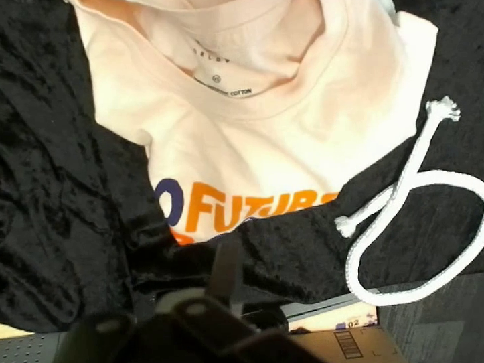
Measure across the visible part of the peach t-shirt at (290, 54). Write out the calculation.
Actual size: about 23.9 cm
Edge pixels: (95, 116), (414, 16)
Size in the image = sqrt((414 - 95)^2 + (116 - 16)^2) = 334 px
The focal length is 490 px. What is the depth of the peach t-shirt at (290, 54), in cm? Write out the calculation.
Distance from the camera = focal length * actual size / size in the image = 490 * 23.9 / 334 = 35.1 cm
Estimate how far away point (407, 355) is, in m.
2.10
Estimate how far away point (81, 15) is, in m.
0.34
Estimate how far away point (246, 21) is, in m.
0.27
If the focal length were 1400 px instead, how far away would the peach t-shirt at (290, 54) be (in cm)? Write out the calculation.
Distance from the camera = focal length * actual size / size in the image = 1400 * 23.9 / 334 = 100.2 cm
